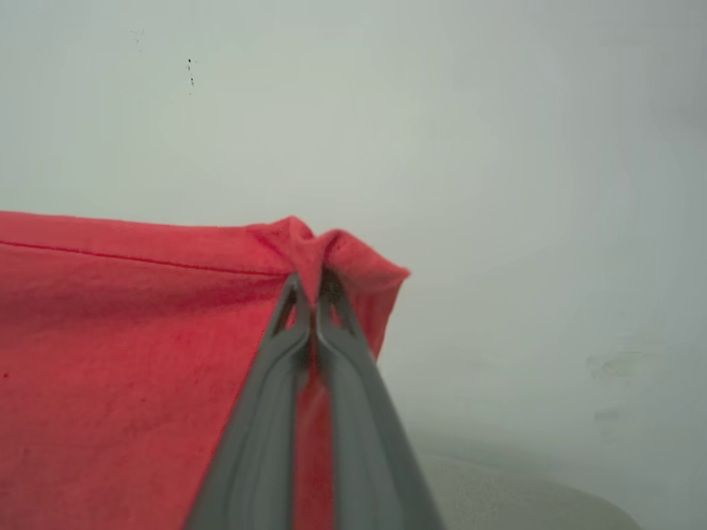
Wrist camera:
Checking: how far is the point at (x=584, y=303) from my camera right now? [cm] approximately 52.9 cm
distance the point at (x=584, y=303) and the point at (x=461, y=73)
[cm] approximately 35.0 cm
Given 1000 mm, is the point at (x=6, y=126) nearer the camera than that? yes
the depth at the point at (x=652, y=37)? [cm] approximately 40.2 cm
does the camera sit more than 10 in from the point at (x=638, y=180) yes
